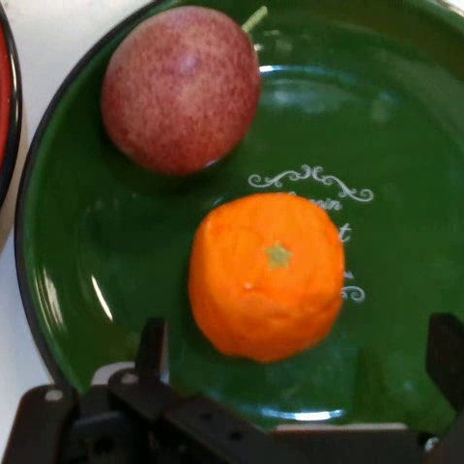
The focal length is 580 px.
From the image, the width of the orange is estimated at 6 cm.
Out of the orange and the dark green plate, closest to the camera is the orange.
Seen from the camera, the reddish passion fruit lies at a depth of 21 cm.
